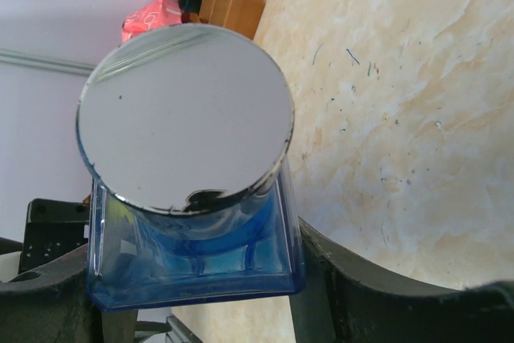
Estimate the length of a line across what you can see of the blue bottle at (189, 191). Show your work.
True span ≈ 7.5 cm
Edge pixels: (177, 25), (197, 303)
Span in pixels = √((197 − 177)² + (303 − 25)²) = 279 px
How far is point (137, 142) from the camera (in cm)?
6.7
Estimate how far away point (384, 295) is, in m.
0.054
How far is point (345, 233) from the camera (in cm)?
25.4
